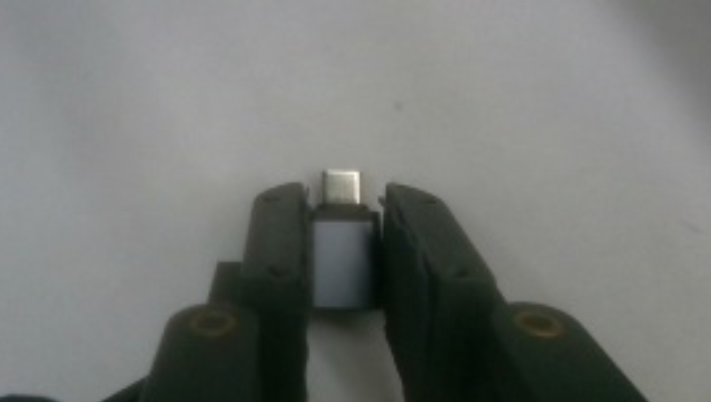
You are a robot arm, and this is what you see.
Given the spot at 662,149 and the small white adapter seen at 336,263, return the one farther from the camera. -> spot at 662,149
What is the depth value of the spot at 136,160? Use centimeters. -> 11.4
Is the spot at 27,67 nearer than 5 centimeters to the camera or not? -> No.
How far back from the lens is the spot at 72,302? Use centimeters. -> 10.7
From this vantage point, how far off is the spot at 64,40? Use centimeters. -> 11.7
